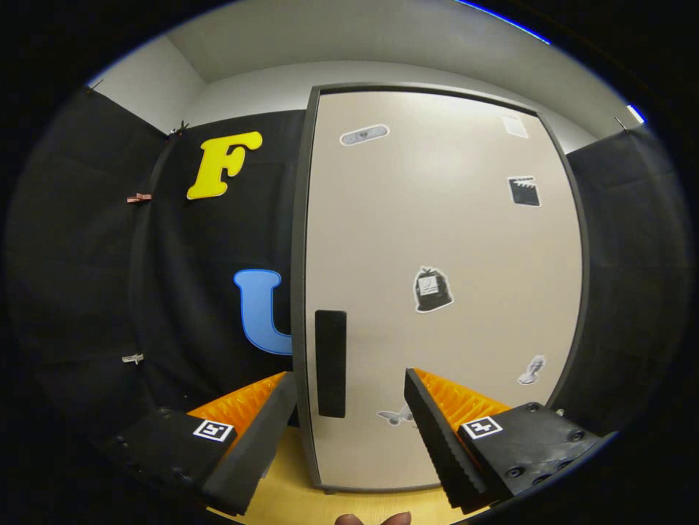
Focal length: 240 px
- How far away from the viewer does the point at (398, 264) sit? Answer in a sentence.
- Along the camera's viewing axis, the point at (398, 264) is 276 mm out.
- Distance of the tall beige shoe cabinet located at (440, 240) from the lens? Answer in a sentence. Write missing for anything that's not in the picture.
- From where the picture was taken, the tall beige shoe cabinet located at (440, 240) is about 275 mm away.
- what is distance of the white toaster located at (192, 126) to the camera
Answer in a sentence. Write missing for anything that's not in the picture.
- missing
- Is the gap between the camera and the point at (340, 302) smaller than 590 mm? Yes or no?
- yes
